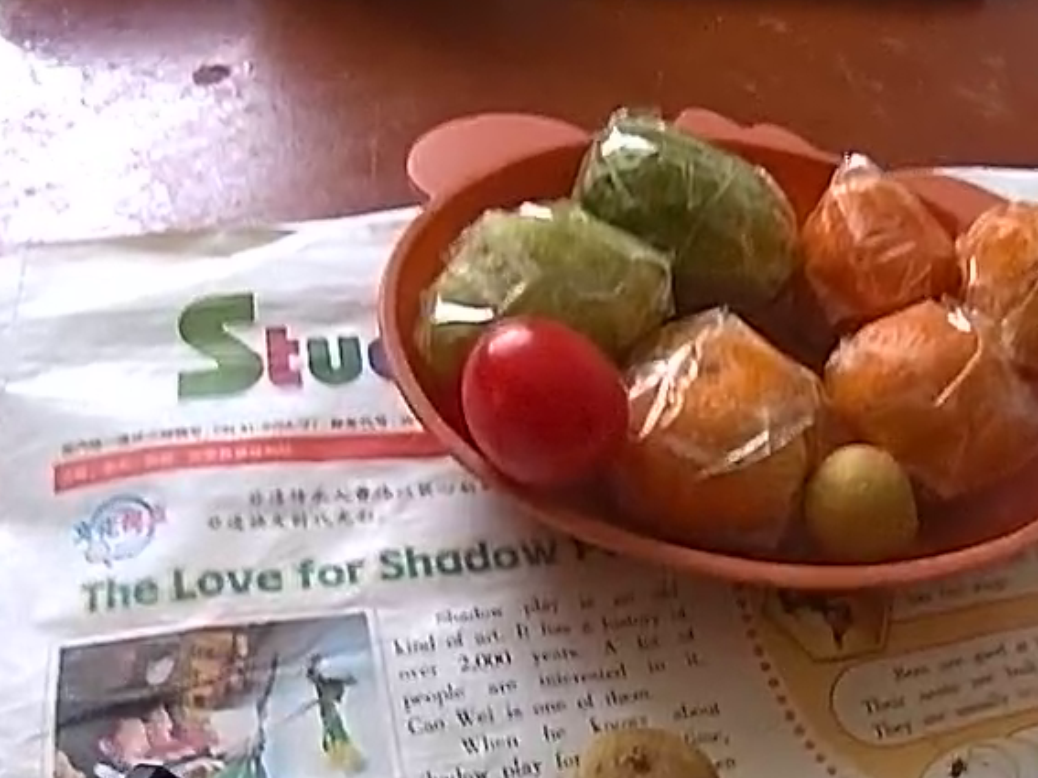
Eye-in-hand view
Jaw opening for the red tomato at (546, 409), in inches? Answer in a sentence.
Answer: The width across the red tomato at (546, 409) works out to 1.2 in.
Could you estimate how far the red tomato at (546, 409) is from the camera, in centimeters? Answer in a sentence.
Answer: Seen from the camera, the red tomato at (546, 409) lies at a depth of 18.4 cm.
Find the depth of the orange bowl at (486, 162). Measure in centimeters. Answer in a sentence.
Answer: From where the picture was taken, the orange bowl at (486, 162) is about 25.5 cm away.
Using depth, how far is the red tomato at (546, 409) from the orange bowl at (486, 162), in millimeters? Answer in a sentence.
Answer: Taking depth into account, the red tomato at (546, 409) and the orange bowl at (486, 162) are 97 mm apart.
